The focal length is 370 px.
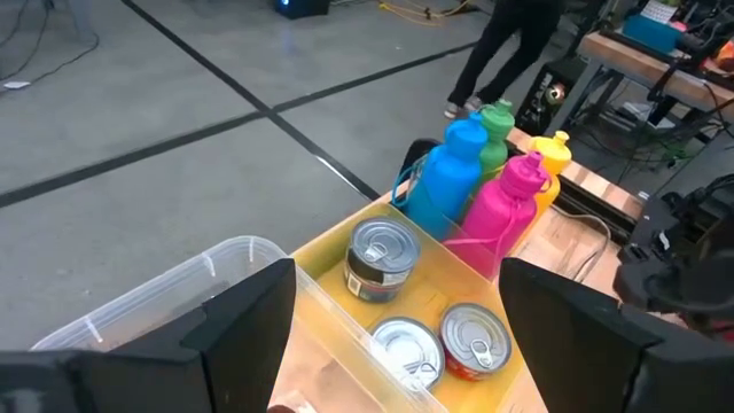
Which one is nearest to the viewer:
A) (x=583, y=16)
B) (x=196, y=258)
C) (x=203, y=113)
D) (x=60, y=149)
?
(x=196, y=258)

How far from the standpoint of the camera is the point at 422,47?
357.8 centimetres

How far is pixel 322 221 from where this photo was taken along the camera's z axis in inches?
68.39

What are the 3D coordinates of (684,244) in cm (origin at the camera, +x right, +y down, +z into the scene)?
(50.9, 5.6, 59.3)

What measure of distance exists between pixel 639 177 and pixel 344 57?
2338mm

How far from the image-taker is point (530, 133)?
2571 mm

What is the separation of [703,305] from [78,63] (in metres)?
3.02

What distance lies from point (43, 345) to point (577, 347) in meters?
0.30

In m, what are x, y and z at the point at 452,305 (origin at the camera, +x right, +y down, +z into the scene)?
(0.110, 0.127, 0.492)

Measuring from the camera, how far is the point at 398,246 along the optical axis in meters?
0.45

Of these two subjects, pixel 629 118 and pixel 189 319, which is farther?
pixel 629 118

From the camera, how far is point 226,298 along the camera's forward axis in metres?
0.08

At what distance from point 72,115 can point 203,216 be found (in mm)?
1024

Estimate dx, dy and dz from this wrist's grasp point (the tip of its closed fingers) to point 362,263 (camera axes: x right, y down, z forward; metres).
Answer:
(-0.017, 0.041, 0.314)

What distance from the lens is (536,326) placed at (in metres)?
0.09

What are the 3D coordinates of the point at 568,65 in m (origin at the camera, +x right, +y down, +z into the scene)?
(1.315, -0.953, 2.432)

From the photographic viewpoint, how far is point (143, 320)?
271mm

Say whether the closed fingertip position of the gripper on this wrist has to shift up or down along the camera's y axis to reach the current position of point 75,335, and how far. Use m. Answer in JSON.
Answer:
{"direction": "down", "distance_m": 0.063}

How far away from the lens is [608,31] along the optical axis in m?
1.81

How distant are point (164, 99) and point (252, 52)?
3.024 ft

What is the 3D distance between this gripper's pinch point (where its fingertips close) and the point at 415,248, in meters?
0.35

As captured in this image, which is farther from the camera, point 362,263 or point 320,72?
point 320,72

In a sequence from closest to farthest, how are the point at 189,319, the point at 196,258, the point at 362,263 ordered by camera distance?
the point at 189,319, the point at 196,258, the point at 362,263

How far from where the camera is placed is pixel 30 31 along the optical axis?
7.847ft

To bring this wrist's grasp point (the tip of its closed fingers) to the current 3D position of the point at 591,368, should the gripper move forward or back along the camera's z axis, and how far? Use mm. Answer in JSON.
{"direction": "back", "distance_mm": 39}

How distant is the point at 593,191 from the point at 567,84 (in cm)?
190.5

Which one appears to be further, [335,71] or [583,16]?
[583,16]
